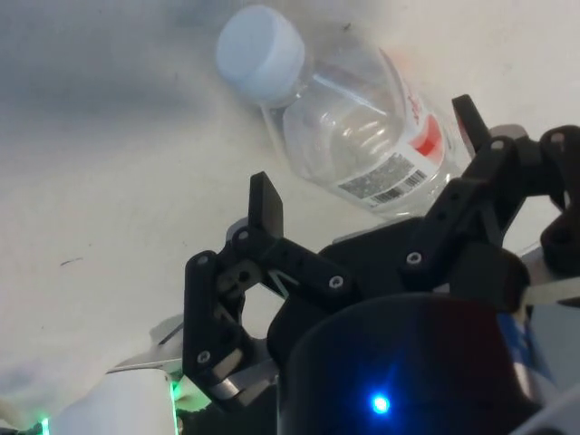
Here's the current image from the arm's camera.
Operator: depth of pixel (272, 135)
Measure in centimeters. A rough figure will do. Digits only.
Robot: 32
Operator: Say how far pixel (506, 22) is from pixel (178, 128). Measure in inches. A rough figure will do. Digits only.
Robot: 7
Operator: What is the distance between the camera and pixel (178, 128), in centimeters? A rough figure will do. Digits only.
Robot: 29
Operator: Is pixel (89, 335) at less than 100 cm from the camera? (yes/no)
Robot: Yes
